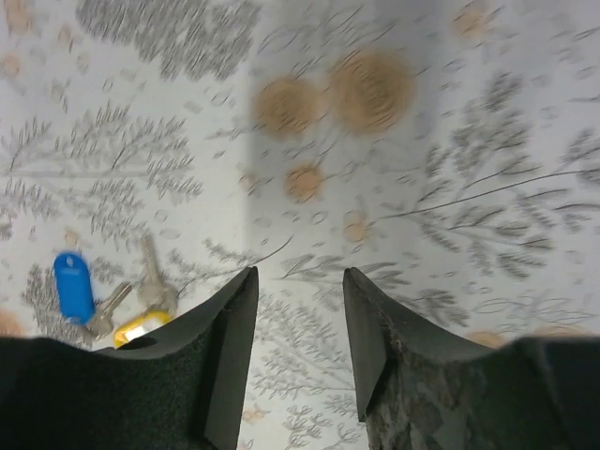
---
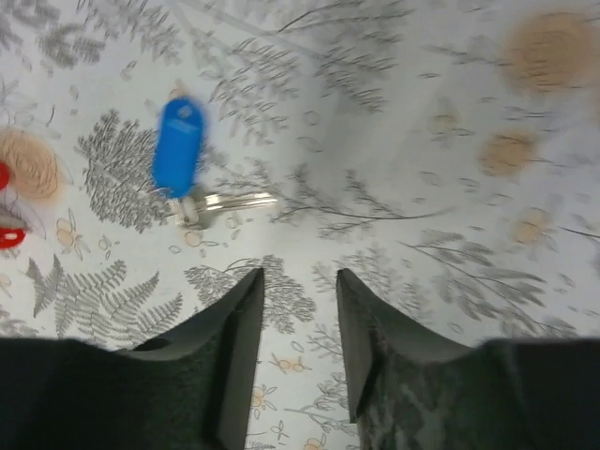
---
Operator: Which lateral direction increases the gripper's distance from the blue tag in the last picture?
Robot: Right
